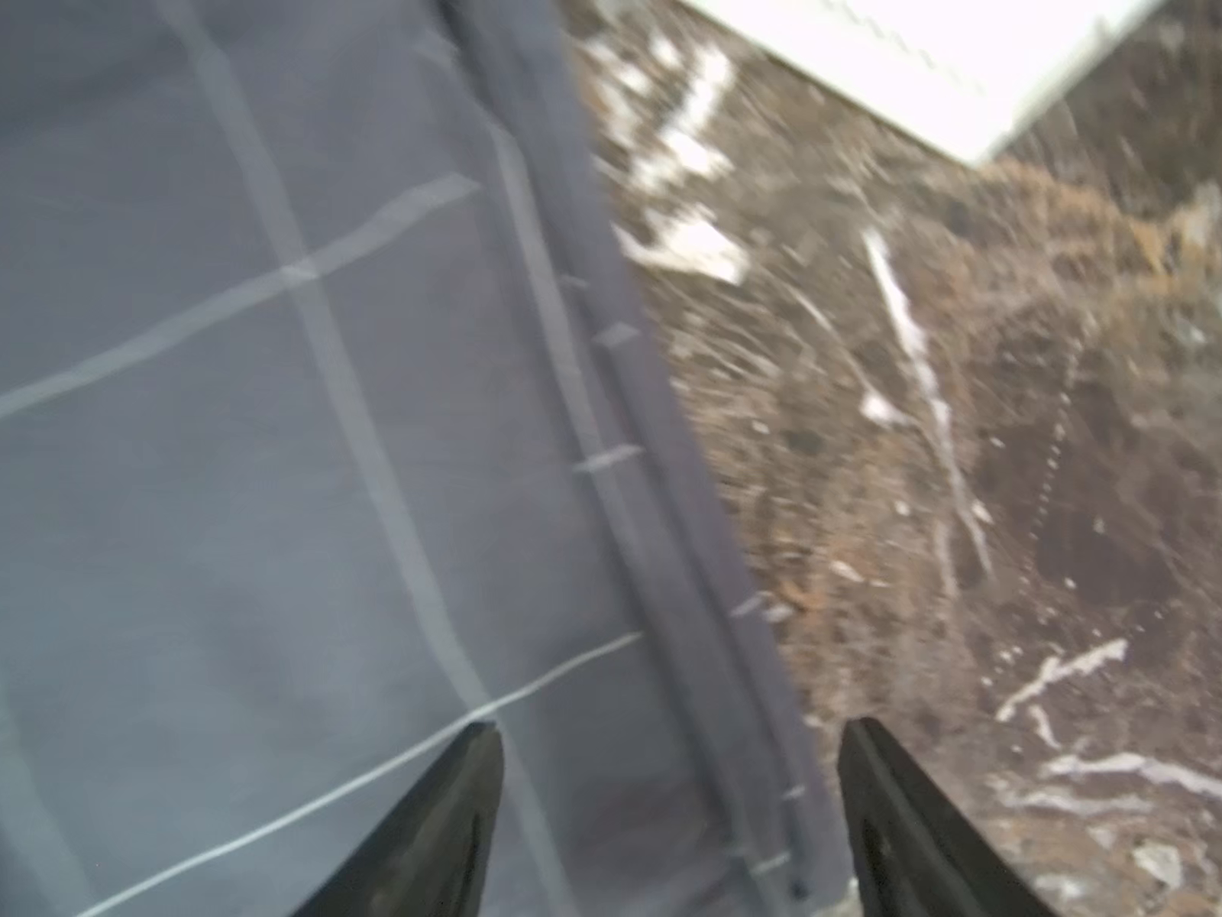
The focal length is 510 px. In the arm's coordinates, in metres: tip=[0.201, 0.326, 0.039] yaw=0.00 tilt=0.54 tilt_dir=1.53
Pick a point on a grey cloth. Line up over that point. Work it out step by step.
Grey cloth: pixel (331, 513)
Where the gripper would land: (663, 693)
Offset right in the picture: about -0.080 m
Offset up in the picture: about 0.040 m
Picture right, in the arm's axes = (cos(yaw), sin(yaw)) = (cos(0.00), sin(0.00)) = (1.000, 0.000)
Picture up, in the arm's axes = (-sin(yaw), cos(yaw)) = (0.000, 1.000)
Move = offset right * picture right + offset up * picture up = -0.080 * (1.000, 0.000) + 0.040 * (0.000, 1.000) = (-0.080, 0.040) m
New position = tip + move = (0.201, 0.326) + (-0.080, 0.040) = (0.121, 0.366) m
Distance to move = sqrt((-0.080)^2 + 0.040^2) = 0.089 m
Lined up already (within 0.02 m)? 0.089 >= 0.02, so no
